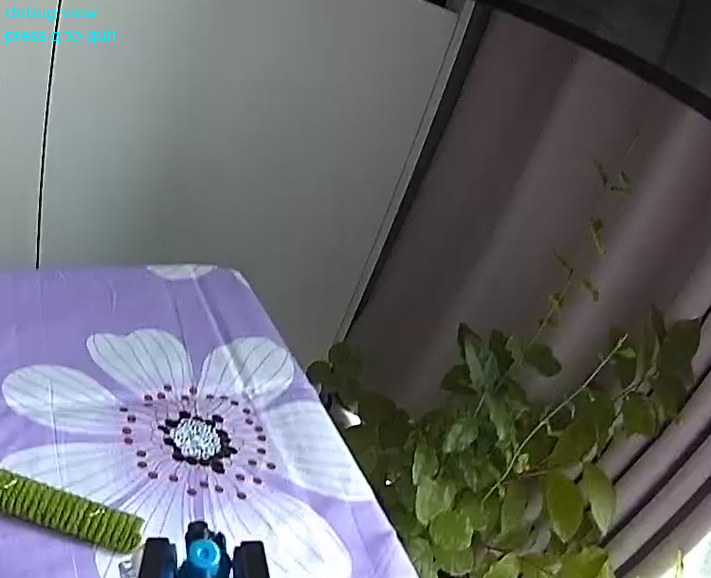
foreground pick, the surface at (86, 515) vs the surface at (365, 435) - the surface at (86, 515)
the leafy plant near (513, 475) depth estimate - 64.2cm
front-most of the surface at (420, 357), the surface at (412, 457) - the surface at (412, 457)
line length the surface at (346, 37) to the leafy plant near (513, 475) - 56.9cm
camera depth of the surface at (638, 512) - 64.8cm
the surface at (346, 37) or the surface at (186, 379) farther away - the surface at (346, 37)
